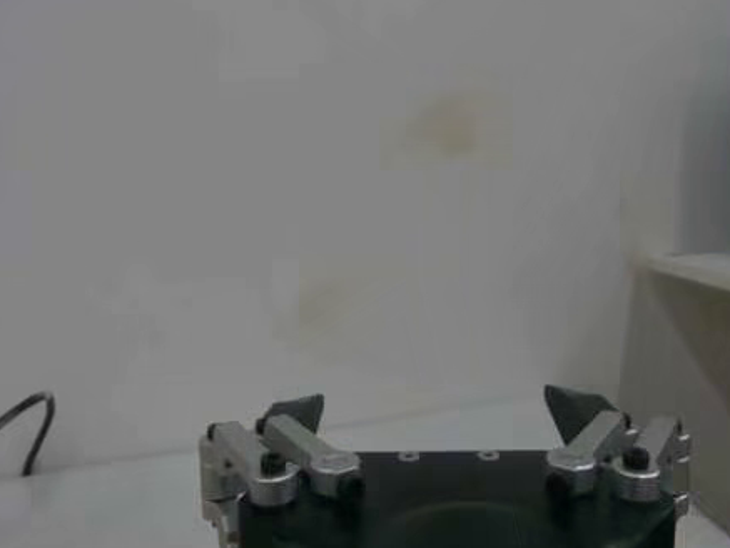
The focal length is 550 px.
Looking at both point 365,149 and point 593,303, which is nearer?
point 365,149

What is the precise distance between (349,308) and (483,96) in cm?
27.5

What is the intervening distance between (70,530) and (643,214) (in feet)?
2.209

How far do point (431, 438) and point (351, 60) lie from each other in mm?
402

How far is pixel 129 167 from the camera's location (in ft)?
1.853

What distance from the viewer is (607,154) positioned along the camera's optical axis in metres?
0.622

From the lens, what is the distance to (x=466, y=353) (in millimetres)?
639

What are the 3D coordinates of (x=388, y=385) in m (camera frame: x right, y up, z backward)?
(0.028, -0.127, -0.632)

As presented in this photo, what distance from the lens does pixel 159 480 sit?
0.553 m

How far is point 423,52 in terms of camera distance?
0.577m

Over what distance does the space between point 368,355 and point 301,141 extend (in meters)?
0.244

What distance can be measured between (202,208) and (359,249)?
16.8 centimetres

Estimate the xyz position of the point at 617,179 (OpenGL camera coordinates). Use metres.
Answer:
(0.299, 0.112, -0.628)

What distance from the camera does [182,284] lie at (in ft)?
1.933

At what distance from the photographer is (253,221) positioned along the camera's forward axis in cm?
58.6

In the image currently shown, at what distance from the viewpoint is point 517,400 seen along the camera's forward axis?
0.650 meters

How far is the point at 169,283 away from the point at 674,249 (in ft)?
1.936

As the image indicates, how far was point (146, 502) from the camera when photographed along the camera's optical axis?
0.515m

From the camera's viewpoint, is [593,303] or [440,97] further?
[593,303]

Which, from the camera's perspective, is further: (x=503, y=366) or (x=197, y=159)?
(x=503, y=366)

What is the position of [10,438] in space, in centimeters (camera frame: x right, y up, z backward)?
(-36.6, -17.0, -59.7)
